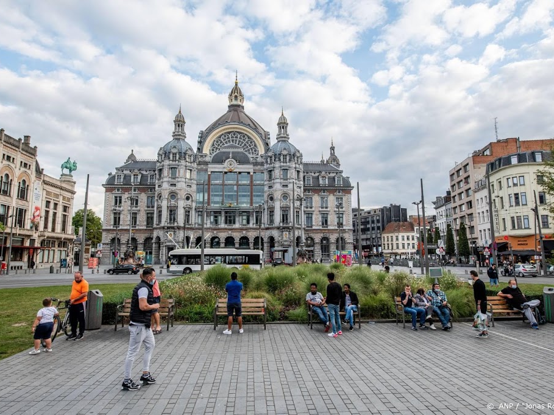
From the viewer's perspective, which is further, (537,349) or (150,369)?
(537,349)

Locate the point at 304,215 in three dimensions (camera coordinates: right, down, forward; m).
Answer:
(5.86, 1.63, 75.80)

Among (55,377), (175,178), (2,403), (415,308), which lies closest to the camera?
(2,403)

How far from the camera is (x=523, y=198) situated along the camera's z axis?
165 ft

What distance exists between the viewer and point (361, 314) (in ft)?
43.5

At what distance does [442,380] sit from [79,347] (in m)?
8.69

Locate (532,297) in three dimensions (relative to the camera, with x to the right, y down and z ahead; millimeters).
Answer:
(9524, 3346, 13240)

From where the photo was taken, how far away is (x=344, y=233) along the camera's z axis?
75.0 meters

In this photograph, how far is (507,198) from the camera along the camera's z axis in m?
52.2

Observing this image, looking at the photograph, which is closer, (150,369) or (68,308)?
(150,369)

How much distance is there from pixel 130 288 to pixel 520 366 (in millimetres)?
19561

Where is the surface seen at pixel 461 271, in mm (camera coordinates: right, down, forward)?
(23114, 8001, 44623)

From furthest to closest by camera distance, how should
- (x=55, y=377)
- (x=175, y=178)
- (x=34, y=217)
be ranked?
1. (x=175, y=178)
2. (x=34, y=217)
3. (x=55, y=377)

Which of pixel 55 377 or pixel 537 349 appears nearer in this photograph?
pixel 55 377

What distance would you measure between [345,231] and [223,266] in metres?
60.5

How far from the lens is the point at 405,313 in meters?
12.0

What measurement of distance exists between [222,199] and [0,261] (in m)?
38.2

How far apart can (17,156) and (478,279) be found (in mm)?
54585

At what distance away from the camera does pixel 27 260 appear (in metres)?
49.7

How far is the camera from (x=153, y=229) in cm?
7242

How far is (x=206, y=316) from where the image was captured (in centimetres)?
1269

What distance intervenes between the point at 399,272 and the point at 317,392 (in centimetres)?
1113

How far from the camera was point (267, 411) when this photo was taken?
5507mm
